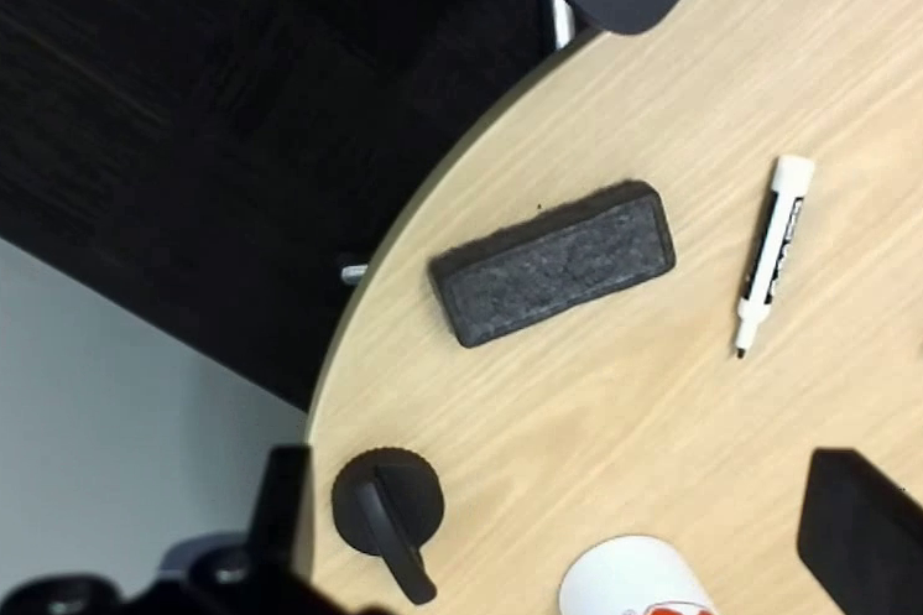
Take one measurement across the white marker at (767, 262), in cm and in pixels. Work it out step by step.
True span ≈ 11.6 cm
Opposite edges: (741, 356), (798, 156)
Span in the image = √((798 − 741)² + (356 − 156)²) = 208 px
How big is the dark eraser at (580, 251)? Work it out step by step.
True span ≈ 12.4 cm
Opposite edges: (442, 305), (665, 219)
Span in the image = √((665 − 442)² + (305 − 219)²) = 239 px
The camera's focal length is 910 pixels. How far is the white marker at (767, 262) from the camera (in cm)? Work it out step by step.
Depth = focal length × true span ÷ span in the image = 910 × 11.6 ÷ 208 = 50.8 cm
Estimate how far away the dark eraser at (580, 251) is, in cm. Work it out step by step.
Depth = focal length × true span ÷ span in the image = 910 × 12.4 ÷ 239 = 47.2 cm
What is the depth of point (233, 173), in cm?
123.5
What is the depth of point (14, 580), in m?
0.674
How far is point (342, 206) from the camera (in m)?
1.272
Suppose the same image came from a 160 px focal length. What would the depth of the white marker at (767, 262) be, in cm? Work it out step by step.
Depth = focal length × true span ÷ span in the image = 160 × 11.6 ÷ 208 = 8.9 cm
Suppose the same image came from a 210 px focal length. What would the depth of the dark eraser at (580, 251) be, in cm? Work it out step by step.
Depth = focal length × true span ÷ span in the image = 210 × 12.4 ÷ 239 = 10.9 cm
